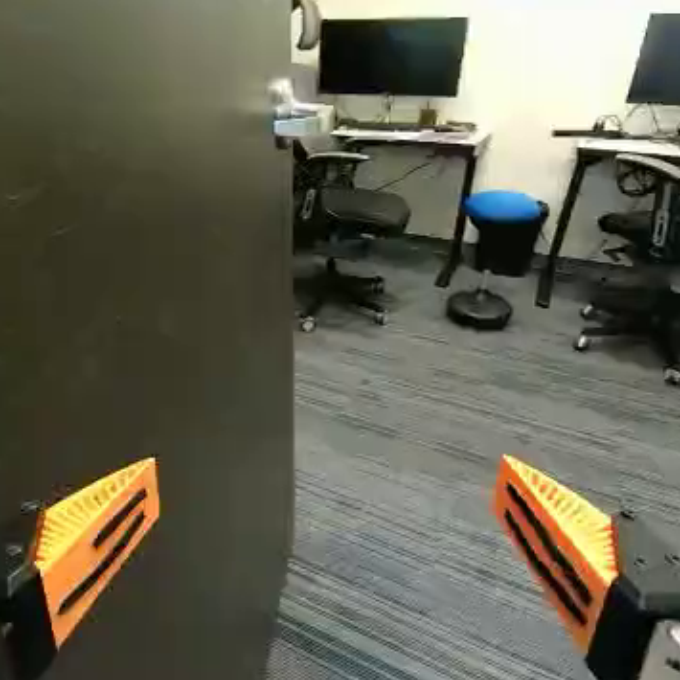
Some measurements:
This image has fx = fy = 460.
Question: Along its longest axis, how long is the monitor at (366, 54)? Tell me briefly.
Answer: About 0.78 m, I think.

